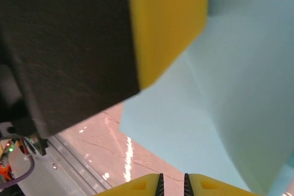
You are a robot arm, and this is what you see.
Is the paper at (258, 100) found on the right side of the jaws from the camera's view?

yes

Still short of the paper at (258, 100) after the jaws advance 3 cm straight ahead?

no

